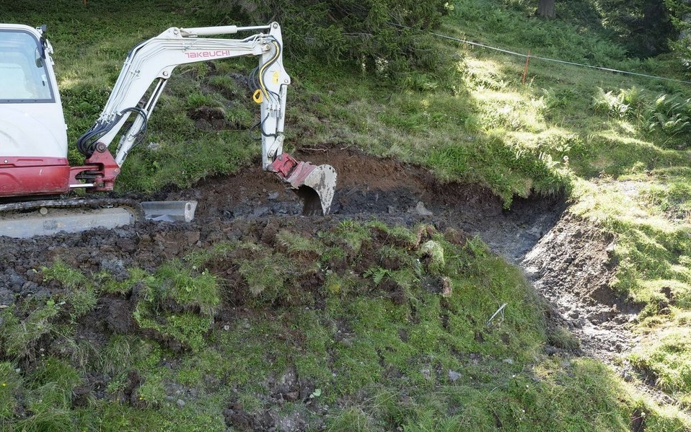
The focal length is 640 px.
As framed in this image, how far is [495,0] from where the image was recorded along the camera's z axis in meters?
22.6

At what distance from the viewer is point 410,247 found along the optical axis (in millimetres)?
7995

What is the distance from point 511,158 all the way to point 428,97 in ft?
9.56

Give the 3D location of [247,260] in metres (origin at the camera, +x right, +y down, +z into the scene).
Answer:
(-1.04, 0.47, 6.81)

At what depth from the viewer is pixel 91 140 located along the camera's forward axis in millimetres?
7790

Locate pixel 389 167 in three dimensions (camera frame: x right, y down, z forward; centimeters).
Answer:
(75, -82, 1086)

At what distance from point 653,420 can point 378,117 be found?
750 centimetres

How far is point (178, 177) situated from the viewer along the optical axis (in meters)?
9.66

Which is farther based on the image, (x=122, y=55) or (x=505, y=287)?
(x=122, y=55)

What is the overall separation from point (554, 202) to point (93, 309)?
307 inches

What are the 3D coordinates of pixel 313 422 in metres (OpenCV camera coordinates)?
(-0.28, 1.79, 5.57)

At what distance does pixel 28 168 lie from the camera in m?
7.15

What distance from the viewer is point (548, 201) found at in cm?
1092

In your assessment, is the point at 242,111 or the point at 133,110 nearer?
the point at 133,110

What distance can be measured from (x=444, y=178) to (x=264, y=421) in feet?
20.9

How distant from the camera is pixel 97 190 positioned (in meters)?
8.13

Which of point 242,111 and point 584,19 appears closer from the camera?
point 242,111

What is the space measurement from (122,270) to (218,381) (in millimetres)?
1494

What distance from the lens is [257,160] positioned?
10285mm

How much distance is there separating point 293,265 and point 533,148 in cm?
630

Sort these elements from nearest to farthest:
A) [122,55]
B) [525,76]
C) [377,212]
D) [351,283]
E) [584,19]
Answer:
[351,283], [377,212], [122,55], [525,76], [584,19]

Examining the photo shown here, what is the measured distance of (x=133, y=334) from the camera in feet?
18.9

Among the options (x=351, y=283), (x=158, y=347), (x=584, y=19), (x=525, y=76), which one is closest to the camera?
(x=158, y=347)
